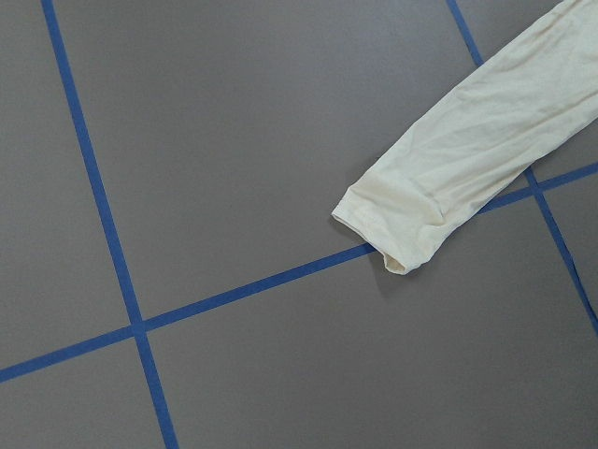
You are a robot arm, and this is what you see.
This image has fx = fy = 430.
[request] The spot at (177, 150): less than 24 cm from camera?
[reply] No
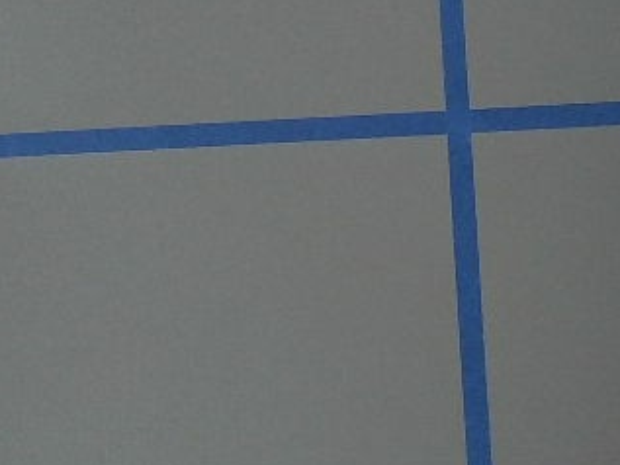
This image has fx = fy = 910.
[request] The spot at (603, 272): less than 30 cm from camera?
[reply] No
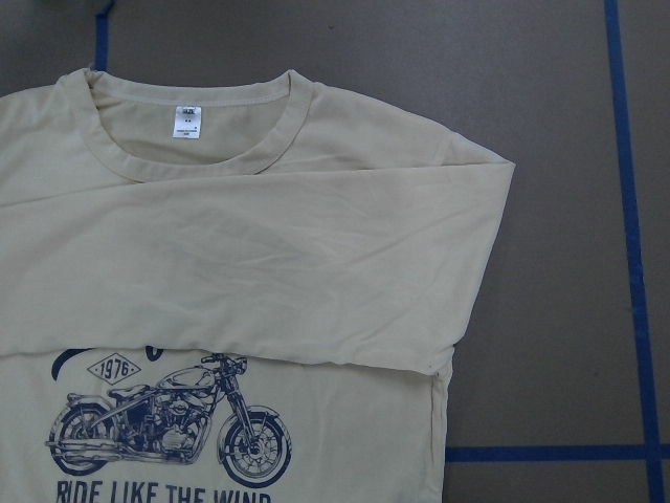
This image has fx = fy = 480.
[request] The spot at (471, 232): less than 70 cm from camera?
[reply] Yes
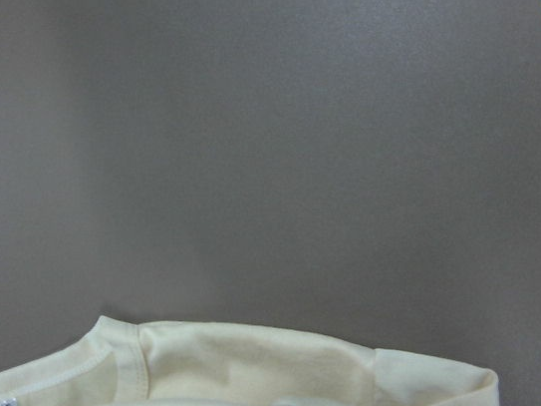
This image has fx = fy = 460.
[request] The spot at (320, 243): less than 40 cm from camera?
[reply] Yes
